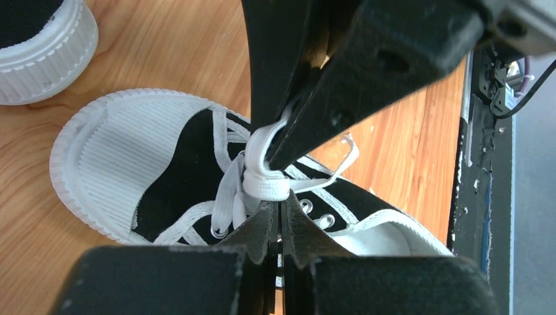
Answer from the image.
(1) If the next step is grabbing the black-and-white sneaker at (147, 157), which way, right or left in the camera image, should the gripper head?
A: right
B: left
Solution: B
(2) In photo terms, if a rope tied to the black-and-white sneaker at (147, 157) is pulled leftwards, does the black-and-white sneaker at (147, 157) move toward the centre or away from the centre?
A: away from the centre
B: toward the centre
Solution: A
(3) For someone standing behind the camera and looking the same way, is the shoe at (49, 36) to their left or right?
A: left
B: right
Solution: A
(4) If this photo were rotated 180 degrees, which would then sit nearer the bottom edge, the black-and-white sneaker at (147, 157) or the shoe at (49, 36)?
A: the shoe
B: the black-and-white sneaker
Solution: A
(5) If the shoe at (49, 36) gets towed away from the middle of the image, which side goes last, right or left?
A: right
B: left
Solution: A
